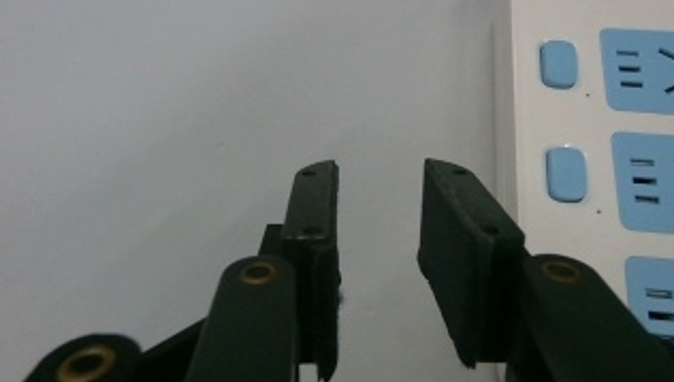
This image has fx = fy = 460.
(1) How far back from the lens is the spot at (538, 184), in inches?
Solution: I'd estimate 5.9 in.
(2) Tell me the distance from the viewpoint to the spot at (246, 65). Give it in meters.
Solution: Roughly 0.202 m from the viewpoint.
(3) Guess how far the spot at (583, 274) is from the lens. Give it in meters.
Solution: 0.072 m, roughly.
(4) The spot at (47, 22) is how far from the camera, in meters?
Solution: Depth: 0.216 m.
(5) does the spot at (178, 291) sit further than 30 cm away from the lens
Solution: No
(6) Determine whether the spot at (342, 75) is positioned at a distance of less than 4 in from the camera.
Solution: No
